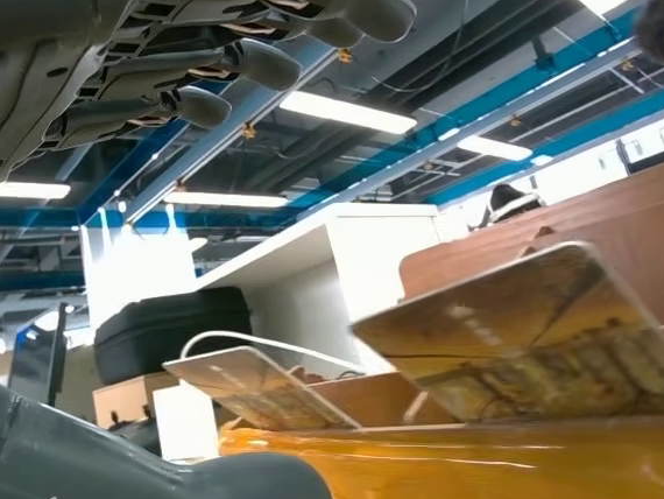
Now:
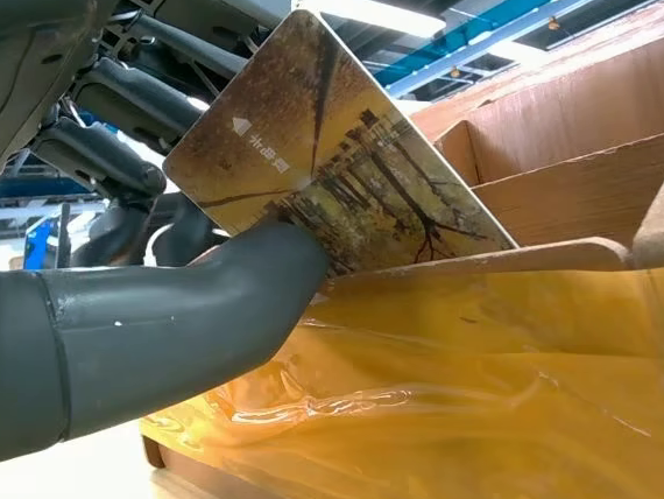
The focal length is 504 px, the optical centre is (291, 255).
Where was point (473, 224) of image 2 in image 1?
out of view
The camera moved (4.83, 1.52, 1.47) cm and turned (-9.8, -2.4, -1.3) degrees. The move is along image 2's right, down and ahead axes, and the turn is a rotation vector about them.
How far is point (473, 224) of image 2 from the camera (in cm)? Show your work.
Match in image 1: out of view, so can't triangulate
Depth ≈ 7.3 cm
